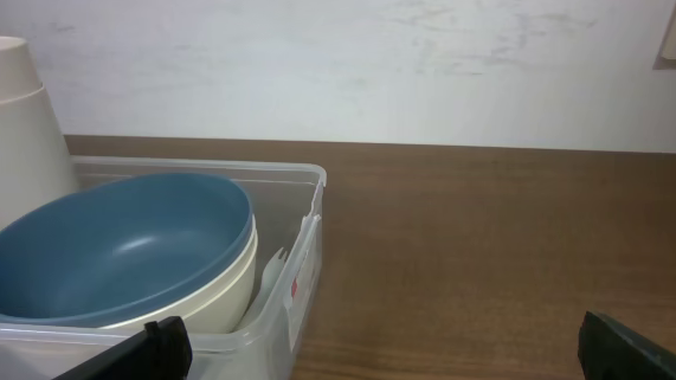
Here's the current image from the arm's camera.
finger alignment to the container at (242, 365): left 7 centimeters and down 9 centimeters
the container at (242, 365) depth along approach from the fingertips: 7 centimeters
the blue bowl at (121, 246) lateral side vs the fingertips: left
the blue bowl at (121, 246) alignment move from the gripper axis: left 22 centimeters and down 11 centimeters
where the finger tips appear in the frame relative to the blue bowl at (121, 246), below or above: below
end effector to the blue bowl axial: 21 centimeters
